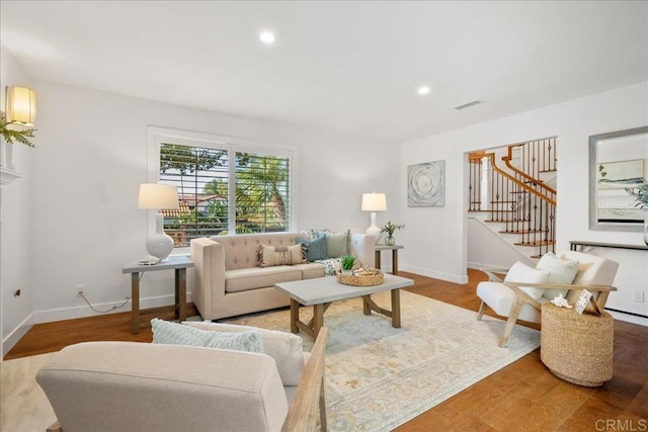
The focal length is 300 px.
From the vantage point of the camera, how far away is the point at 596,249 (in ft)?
11.2

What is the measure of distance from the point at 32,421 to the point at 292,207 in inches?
135

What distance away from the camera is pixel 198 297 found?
130 inches

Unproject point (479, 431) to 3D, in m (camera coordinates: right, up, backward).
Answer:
(0.84, -1.16, -1.62)

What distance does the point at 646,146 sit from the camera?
306cm

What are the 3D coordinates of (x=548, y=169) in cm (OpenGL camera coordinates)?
(442, 92, -594)

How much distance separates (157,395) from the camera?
0.67 meters

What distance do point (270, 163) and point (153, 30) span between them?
240cm

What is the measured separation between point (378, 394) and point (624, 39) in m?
3.25

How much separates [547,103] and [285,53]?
130 inches

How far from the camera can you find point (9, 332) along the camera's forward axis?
8.52 feet

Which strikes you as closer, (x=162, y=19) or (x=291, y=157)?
(x=162, y=19)

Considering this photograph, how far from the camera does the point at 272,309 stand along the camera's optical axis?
3.57 metres

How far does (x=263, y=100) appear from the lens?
3.66m

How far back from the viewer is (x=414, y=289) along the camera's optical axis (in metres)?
4.45

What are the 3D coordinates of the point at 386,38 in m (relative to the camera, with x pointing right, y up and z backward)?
(0.49, 1.38, -2.35)

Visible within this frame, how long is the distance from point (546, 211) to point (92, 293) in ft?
23.3

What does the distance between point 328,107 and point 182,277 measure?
270 cm

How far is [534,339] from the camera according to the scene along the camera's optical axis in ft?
8.94

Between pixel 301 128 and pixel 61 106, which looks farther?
pixel 301 128

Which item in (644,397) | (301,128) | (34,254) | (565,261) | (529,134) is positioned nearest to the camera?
(644,397)

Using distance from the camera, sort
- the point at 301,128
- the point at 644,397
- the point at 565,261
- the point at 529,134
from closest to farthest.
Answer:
the point at 644,397, the point at 565,261, the point at 529,134, the point at 301,128

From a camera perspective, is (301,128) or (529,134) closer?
(529,134)
